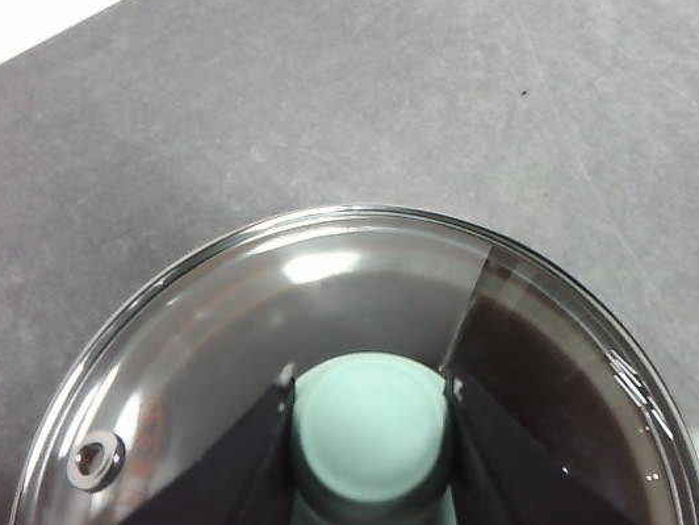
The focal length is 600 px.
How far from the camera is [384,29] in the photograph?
1.482 ft

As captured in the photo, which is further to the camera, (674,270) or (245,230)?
(674,270)

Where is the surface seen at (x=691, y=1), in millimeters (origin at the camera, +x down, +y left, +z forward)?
(-210, -276, 469)

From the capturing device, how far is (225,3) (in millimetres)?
468

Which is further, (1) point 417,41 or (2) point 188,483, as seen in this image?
(1) point 417,41

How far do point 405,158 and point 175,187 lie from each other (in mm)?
146

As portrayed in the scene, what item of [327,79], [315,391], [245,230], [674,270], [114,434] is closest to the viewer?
[315,391]

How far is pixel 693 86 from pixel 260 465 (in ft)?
1.470

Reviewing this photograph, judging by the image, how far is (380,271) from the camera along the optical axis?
0.176 meters

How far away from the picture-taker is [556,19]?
1.501 feet

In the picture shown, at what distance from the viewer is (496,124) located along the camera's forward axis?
40.1 centimetres

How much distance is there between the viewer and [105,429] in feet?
0.493

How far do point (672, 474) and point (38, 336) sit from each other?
0.988ft

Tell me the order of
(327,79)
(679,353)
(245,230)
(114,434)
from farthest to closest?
(327,79) > (679,353) > (245,230) > (114,434)

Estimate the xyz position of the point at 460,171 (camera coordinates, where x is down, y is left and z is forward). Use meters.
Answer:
(-0.058, -0.071, 0.380)

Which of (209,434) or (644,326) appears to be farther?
(644,326)

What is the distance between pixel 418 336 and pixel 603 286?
0.207m

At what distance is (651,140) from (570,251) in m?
0.113

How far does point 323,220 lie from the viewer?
0.179 metres

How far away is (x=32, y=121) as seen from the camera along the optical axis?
403mm

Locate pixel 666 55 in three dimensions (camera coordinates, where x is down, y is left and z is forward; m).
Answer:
(-0.154, -0.236, 0.435)

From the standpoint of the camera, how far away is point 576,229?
1.170ft
